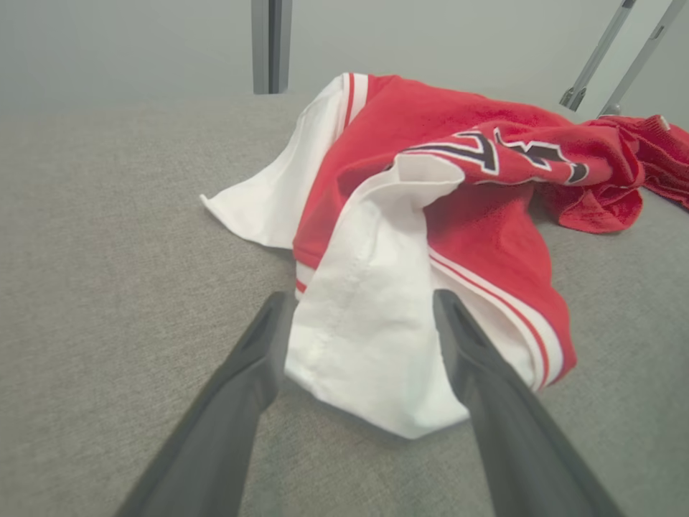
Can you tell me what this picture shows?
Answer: Two dark gripper fingers reach toward a crumpled red and white garment with black and white lettering, lying on a grey surface.
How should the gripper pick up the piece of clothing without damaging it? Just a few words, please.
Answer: Pinch a fold gently, lift slowly
Of the two, the surface at column 24, row 309 and the surface at column 53, row 397, which one is farther back?
Answer: The surface at column 24, row 309.
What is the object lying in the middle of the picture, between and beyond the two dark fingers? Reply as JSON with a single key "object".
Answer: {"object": "crumpled red and white garment"}
What is the depth separation between the crumpled red-and-white jersey at column 476, row 222 and the surface at column 202, row 183, the farther of the two? [cm]
Answer: Roughly 5.1 centimeters.
